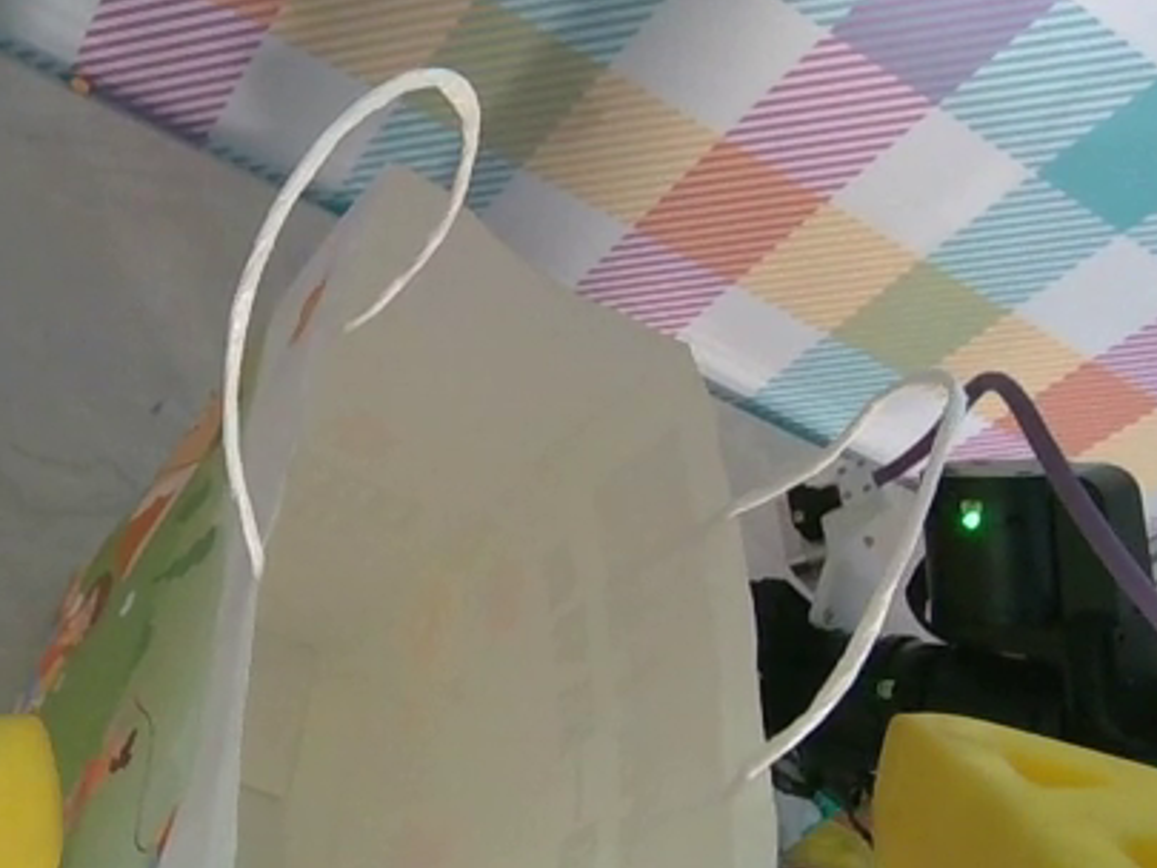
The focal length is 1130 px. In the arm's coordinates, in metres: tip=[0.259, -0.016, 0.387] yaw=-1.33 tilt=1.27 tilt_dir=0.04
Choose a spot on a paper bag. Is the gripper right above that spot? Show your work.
Paper bag: at (507, 663)
Spot straight below the gripper: below the image
Error right in the image ≈ 0.151 m
Error up in the image ≈ 0.144 m
Image right, in the arm's axes = (cos(yaw), sin(yaw)) = (cos(-1.33), sin(-1.33)) = (0.238, -0.971)
Image up, in the arm's axes = (-sin(yaw), cos(yaw)) = (0.971, 0.238)
Move = error right × image right + error up × image up = 0.151 × (0.238, -0.971) + 0.144 × (0.971, 0.238) = (0.176, -0.112) m
Target = tip + move = (0.259, -0.016) + (0.176, -0.112) = (0.435, -0.128) m
Length of the move = √(0.176² + (-0.112)²) = 0.209 m
Lined up (within 0.02 m)? 0.209 ≥ 0.02, so no
